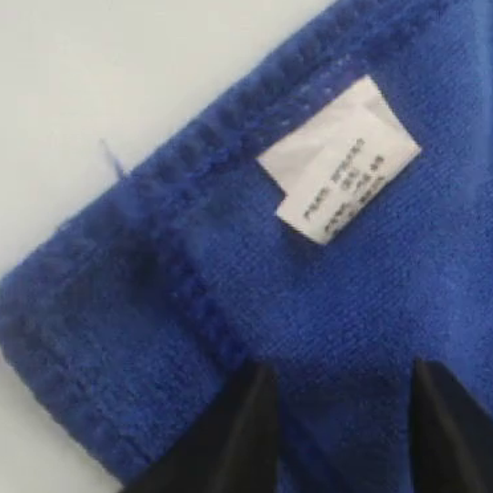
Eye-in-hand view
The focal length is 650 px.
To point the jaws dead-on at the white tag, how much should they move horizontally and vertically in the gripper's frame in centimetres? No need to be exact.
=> left 0 cm and up 4 cm
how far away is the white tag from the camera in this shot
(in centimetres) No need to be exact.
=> about 12 cm
